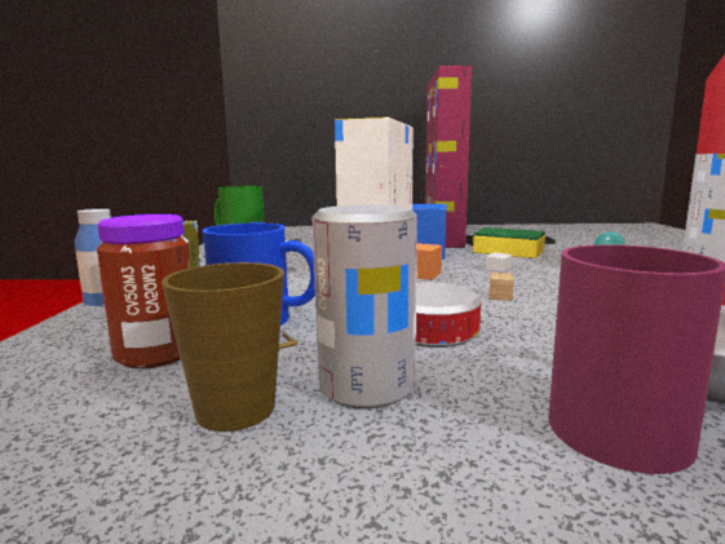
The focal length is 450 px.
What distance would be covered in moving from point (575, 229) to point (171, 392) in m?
0.919

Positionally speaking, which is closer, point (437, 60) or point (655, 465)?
point (655, 465)

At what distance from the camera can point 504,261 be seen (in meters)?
0.614

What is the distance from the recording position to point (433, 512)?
202 millimetres

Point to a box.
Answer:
(449,147)

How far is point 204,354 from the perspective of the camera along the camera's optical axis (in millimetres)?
247

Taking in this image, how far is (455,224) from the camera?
2.575ft

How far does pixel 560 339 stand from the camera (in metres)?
0.246

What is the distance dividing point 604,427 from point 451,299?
176 millimetres

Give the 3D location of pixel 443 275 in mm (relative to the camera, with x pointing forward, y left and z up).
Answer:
(605, -110, -5)

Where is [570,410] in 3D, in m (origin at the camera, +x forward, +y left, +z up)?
(0.241, -0.111, -0.073)

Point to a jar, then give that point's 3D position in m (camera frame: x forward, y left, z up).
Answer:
[138,286], at (0.325, 0.160, -0.010)

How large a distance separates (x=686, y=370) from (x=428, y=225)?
1.639ft

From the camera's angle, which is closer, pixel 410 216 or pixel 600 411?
pixel 600 411

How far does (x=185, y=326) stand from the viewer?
0.802 feet

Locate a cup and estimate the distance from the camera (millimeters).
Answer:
(228, 340), 245 millimeters

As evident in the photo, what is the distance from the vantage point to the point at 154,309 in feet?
1.091

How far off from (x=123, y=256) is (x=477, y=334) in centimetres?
28.3

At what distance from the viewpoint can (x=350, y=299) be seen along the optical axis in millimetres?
265

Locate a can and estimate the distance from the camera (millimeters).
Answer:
(446, 314), 364 millimeters

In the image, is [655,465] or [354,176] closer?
[655,465]
